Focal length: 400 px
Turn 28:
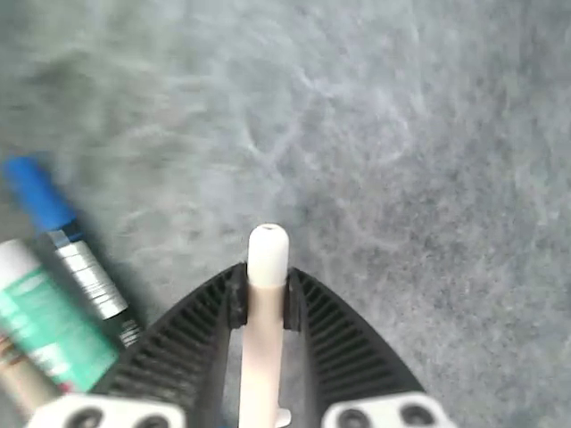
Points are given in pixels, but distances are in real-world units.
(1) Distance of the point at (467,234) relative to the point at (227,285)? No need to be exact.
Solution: My estimate is 9 cm.
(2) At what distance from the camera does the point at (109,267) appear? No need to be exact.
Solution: Roughly 14 cm.
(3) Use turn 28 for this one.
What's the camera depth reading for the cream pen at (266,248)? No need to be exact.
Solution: 12 cm, roughly.
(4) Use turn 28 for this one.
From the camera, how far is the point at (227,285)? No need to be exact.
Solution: About 12 cm.
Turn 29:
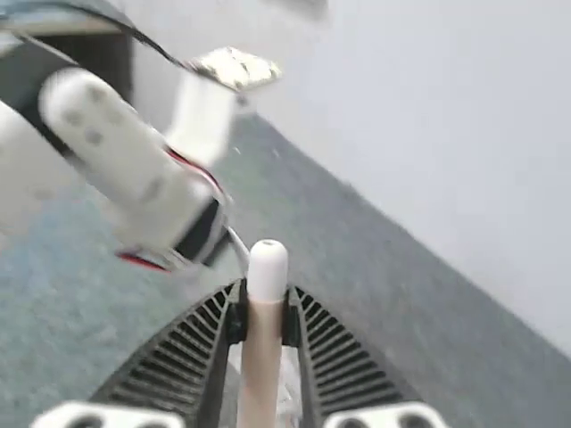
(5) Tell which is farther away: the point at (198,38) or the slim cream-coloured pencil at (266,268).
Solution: The farther one is the point at (198,38).
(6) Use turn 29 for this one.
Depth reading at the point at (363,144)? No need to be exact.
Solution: I'd say 59 cm.
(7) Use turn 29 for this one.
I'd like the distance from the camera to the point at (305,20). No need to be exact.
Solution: That's 59 cm.
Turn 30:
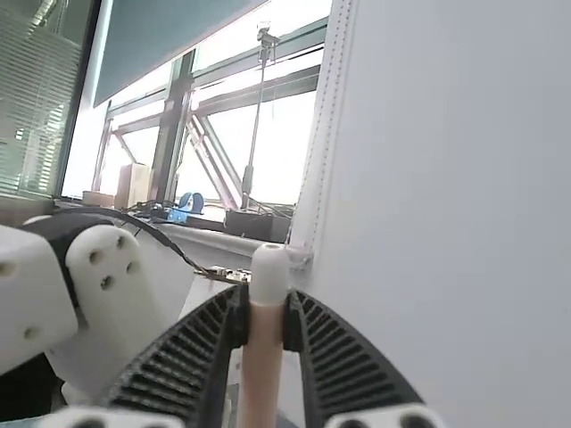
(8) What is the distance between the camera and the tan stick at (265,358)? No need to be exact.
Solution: Close to 13 cm.
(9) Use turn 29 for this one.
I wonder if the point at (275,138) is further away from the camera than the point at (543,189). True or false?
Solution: True
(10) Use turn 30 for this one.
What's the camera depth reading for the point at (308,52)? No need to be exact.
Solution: The point at (308,52) sits about 116 cm away.
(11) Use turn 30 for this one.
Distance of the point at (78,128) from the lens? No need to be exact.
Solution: Close to 252 cm.
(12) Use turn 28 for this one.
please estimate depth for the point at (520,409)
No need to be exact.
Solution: I'd say 16 cm.
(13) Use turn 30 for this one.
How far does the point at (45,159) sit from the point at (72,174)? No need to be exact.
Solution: 19 cm
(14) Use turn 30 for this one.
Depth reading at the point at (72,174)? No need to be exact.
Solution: It's roughly 254 cm from the lens.
